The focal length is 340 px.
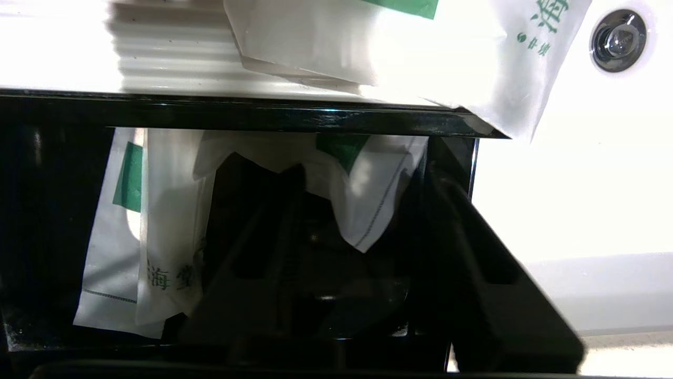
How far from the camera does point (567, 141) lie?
34.5 centimetres

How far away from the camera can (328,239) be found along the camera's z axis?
0.105m

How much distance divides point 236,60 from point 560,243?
37.3 centimetres

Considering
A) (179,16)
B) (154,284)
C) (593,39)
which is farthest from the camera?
(593,39)

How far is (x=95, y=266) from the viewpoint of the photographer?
0.498ft

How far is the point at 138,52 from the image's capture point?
96 millimetres

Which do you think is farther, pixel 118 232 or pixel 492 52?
pixel 118 232

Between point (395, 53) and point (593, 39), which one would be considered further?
point (593, 39)

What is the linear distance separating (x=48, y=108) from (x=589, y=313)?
35.0cm

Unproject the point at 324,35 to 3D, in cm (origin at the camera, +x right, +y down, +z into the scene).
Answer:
(-0.3, -4.5, 9.6)

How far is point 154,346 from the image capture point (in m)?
0.162

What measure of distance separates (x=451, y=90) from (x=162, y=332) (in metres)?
0.163

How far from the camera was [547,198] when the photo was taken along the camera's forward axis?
34.9 centimetres

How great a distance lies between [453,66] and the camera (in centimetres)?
9.9

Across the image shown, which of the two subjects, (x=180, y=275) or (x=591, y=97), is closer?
(x=180, y=275)

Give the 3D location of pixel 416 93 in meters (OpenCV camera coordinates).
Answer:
(0.024, -0.030, 0.103)

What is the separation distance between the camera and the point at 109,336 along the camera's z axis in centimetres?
16.1

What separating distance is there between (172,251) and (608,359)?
282 millimetres

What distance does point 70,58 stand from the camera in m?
0.094

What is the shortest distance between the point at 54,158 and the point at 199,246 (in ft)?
0.292

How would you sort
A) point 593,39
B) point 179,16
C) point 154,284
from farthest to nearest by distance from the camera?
point 593,39 → point 154,284 → point 179,16

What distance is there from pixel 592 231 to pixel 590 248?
0.061 feet

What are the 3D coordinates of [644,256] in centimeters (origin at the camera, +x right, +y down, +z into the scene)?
(32.7, 6.6, 35.7)
